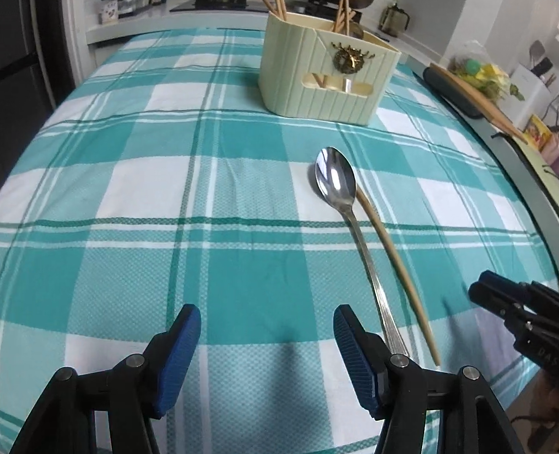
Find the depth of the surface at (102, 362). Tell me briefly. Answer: It's 12.0 cm away.
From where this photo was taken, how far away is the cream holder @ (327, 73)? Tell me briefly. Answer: Roughly 26.4 cm from the viewpoint.
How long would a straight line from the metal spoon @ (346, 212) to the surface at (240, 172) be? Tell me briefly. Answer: The distance is about 10.3 cm.
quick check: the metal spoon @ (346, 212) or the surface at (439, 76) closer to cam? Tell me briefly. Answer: It's the metal spoon @ (346, 212).
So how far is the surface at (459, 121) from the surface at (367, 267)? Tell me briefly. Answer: approx 59.0 cm
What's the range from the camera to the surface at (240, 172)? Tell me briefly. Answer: The depth is 23.6 cm.
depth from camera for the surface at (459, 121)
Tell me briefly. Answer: I'd estimate 51.1 cm.
